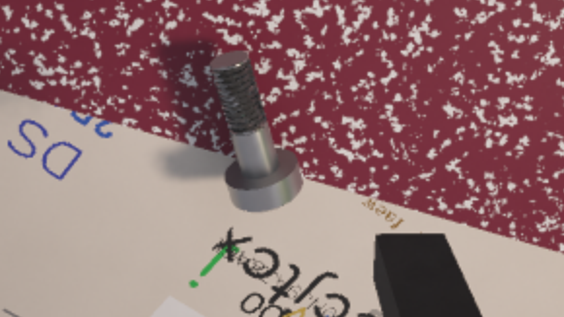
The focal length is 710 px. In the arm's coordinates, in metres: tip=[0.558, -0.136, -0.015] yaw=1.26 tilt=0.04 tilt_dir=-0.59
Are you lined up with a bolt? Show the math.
Bolt: pixel (251, 139)
Where the gripper would land: (199, 84)
Offset right in the image ~ 0.016 m
Offset up in the image ~ -0.008 m
Image right, in the arm's axes = (cos(yaw), sin(yaw)) = (cos(1.26), sin(1.26)) = (0.306, 0.952)
Image up, in the arm's axes = (-sin(yaw), cos(yaw)) = (-0.952, 0.306)
Move = offset right * image right + offset up * image up = 0.016 * (0.306, 0.952) + (-0.008) * (-0.952, 0.306) = (0.013, 0.013) m
Target = tip + move = (0.558, -0.136) + (0.013, 0.013) = (0.571, -0.123) m
Distance to move = sqrt(0.013**2 + 0.013**2) = 0.018 m
Lined up (within 0.02 m)? 0.018 < 0.02, so yes
